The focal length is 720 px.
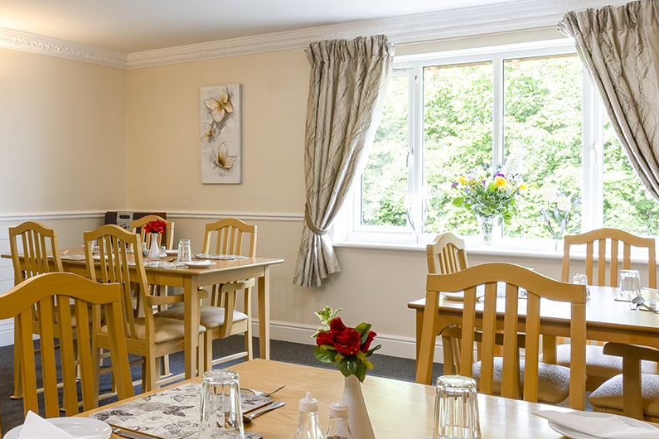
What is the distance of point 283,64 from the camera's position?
18.3ft

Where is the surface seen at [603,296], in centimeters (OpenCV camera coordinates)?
(111, 31, 318)

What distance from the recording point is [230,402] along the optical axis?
138 centimetres

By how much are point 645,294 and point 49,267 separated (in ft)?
9.20

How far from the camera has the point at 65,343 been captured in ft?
5.23

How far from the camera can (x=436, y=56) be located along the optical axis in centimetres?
519

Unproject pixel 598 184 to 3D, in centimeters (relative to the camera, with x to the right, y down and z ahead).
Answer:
(166, -23, 478)

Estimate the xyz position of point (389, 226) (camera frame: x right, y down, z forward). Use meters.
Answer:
(0.41, 0.04, 5.44)

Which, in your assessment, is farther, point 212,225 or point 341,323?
point 212,225

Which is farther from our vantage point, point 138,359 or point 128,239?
point 138,359

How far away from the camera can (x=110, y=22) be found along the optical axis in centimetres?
508

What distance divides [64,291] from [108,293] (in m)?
0.11

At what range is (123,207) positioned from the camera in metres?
6.45

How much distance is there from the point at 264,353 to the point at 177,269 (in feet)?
3.12

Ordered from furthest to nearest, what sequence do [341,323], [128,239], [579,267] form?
[579,267] → [128,239] → [341,323]

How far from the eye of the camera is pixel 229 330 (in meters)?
3.88

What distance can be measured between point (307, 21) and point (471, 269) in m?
3.72

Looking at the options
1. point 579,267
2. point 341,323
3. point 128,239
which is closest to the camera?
point 341,323

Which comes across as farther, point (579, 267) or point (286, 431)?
point (579, 267)

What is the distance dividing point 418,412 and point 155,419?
560 millimetres

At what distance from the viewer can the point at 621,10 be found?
4466mm

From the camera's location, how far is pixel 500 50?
5.00 m

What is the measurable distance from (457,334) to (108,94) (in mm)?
4468
